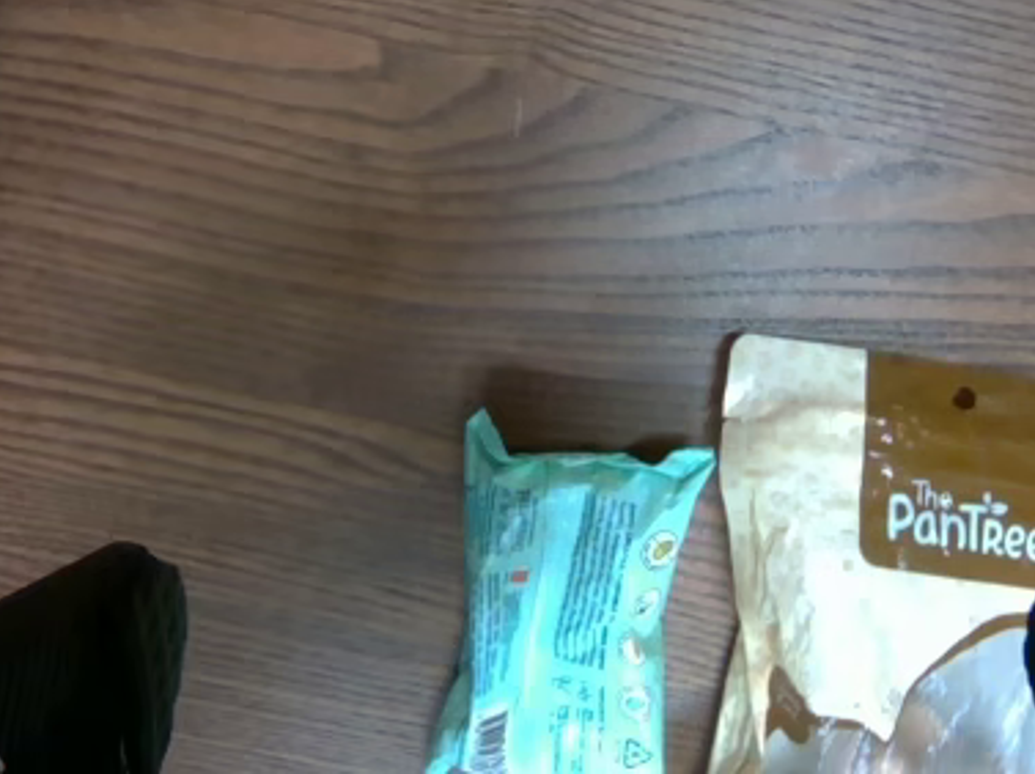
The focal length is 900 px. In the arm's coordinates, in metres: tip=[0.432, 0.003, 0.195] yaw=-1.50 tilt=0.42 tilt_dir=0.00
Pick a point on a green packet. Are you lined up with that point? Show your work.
Green packet: pixel (580, 517)
Spot straight below the gripper: (575, 362)
Gap right in the image: about 0.002 m
Gap up in the image: about -0.043 m
Image right, in the arm's axes = (cos(yaw), sin(yaw)) = (cos(-1.50), sin(-1.50)) = (0.071, -0.997)
Image up, in the arm's axes = (-sin(yaw), cos(yaw)) = (0.997, 0.071)
Move = gap right * image right + gap up * image up = 0.002 * (0.071, -0.997) + (-0.043) * (0.997, 0.071) = (-0.043, -0.005) m
Goal = tip + move = (0.432, 0.003) + (-0.043, -0.005) = (0.389, -0.002) m
Distance to move = sqrt((-0.043)^2 + (-0.005)^2) = 0.043 m
Lined up (within 0.02 m)? 0.043 >= 0.02, so no
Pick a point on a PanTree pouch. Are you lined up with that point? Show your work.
PanTree pouch: pixel (921, 473)
Spot straight below the gripper: (575, 362)
Gap right in the image: about 0.107 m
Gap up in the image: about -0.031 m
Image right, in the arm's axes = (cos(yaw), sin(yaw)) = (cos(-1.50), sin(-1.50)) = (0.071, -0.997)
Image up, in the arm's axes = (-sin(yaw), cos(yaw)) = (0.997, 0.071)
Move = gap right * image right + gap up * image up = 0.107 * (0.071, -0.997) + (-0.031) * (0.997, 0.071) = (-0.023, -0.109) m
Goal = tip + move = (0.432, 0.003) + (-0.023, -0.109) = (0.409, -0.106) m
Distance to move = sqrt((-0.023)^2 + (-0.109)^2) = 0.111 m
Lined up (within 0.02 m)? 0.111 >= 0.02, so no
